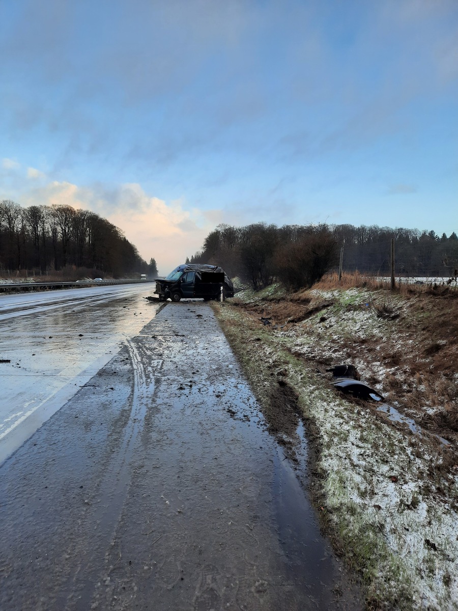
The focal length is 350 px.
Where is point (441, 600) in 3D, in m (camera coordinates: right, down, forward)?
(1.20, 1.66, 1.95)

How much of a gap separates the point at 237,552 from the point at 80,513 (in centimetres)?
117

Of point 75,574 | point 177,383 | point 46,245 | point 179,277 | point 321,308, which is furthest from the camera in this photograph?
point 46,245

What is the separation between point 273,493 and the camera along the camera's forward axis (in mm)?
2830

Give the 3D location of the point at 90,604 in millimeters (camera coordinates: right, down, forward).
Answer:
(-733, 1584, 1834)

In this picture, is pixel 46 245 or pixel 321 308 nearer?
pixel 321 308

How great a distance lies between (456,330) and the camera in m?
6.35

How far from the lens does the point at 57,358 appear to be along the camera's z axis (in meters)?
6.92

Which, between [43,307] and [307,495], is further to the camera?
[43,307]

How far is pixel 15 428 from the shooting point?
150 inches

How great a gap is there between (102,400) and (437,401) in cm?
459

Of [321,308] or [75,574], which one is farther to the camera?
[321,308]

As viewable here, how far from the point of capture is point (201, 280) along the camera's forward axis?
2244 centimetres

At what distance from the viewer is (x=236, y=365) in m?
6.82

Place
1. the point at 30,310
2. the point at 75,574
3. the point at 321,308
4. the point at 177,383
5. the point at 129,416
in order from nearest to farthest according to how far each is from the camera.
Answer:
the point at 75,574 → the point at 129,416 → the point at 177,383 → the point at 321,308 → the point at 30,310

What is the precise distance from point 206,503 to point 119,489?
713 mm

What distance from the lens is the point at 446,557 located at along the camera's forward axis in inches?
88.1

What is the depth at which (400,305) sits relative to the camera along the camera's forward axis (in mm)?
9016

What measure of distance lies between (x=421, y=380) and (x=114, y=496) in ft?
15.9

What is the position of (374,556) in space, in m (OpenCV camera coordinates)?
(0.94, 1.63, 2.24)

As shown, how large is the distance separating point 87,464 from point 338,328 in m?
8.24

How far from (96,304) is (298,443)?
727 inches

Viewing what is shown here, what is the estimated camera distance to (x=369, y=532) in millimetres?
2428
